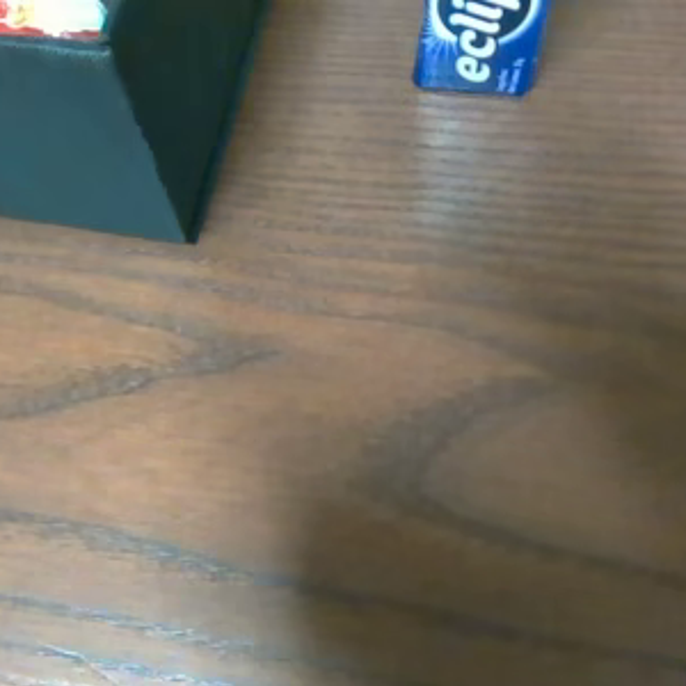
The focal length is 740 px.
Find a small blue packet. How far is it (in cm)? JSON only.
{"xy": [456, 53], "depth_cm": 23.0}
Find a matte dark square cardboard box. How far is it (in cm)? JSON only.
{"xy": [44, 129], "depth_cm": 18.9}
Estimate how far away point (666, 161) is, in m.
0.230
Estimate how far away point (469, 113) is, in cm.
24.0
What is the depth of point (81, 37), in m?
0.160
